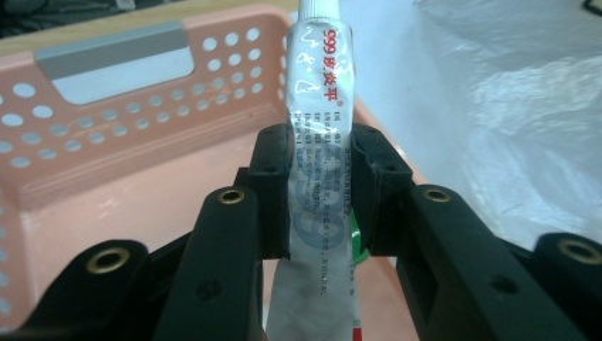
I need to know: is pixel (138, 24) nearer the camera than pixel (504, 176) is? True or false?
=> False.
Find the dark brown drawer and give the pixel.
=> There isn't a dark brown drawer in this view.
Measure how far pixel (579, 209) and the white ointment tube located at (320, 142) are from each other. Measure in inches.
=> About 10.2 in apart.
